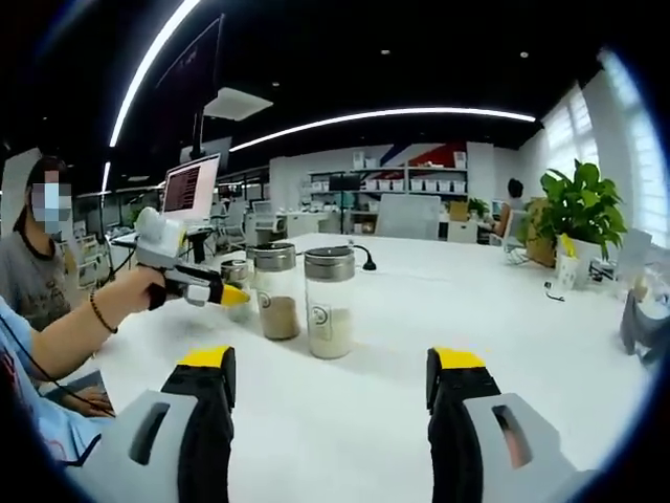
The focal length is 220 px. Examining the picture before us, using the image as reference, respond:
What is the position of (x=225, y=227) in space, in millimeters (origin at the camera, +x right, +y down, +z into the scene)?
(-1575, -332, 2975)

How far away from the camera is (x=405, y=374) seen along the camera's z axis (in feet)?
0.663

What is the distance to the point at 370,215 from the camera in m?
5.404

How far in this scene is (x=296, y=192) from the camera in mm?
5609

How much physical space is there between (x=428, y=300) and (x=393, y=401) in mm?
256

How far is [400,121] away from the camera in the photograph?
437.9cm

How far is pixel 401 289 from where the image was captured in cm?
44.2

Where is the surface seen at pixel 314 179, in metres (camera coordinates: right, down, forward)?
(-0.469, -1.824, 5.491)

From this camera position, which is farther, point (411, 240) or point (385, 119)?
point (385, 119)

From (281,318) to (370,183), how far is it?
5313 mm

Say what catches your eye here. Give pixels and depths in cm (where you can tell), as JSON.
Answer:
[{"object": "potted plant", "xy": [581, 210]}, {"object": "brown-powder bottle", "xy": [275, 293], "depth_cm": 25.9}, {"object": "white-powder bottle", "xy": [330, 304], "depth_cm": 22.3}, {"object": "white table", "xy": [377, 419], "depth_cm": 14.7}, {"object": "small held bottle", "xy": [239, 275], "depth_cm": 30.8}, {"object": "monitor", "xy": [192, 183], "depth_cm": 64.3}]

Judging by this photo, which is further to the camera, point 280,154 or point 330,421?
point 280,154

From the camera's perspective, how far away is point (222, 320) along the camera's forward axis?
12.35 inches

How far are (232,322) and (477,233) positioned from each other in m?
2.975

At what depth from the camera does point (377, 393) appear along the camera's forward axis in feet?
0.589

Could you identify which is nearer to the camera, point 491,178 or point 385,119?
point 491,178

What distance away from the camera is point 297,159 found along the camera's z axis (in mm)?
5504

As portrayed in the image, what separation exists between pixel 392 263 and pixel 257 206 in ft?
12.109
